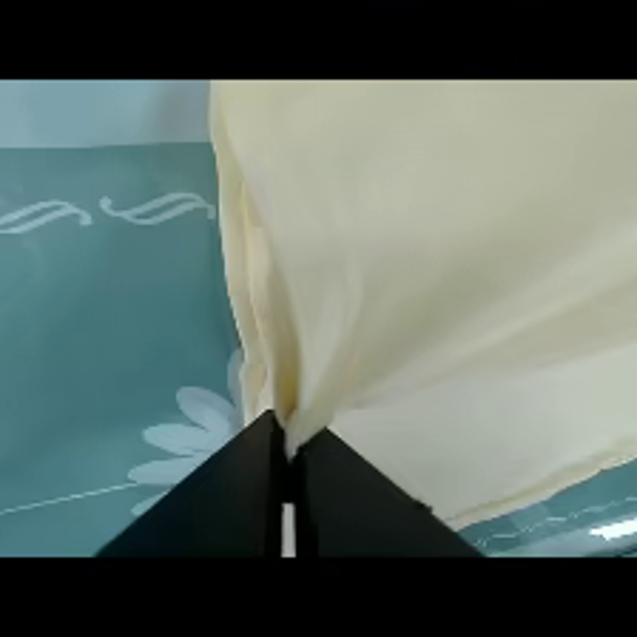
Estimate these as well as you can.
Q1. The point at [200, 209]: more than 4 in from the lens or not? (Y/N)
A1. Y.

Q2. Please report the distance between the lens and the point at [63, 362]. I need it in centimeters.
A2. 21.3 cm.

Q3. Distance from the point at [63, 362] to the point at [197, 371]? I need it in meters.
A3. 0.045 m.

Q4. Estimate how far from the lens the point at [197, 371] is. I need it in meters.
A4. 0.236 m.

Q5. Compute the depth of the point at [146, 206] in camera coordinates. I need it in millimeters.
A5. 190 mm.

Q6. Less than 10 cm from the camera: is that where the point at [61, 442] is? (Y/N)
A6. N.

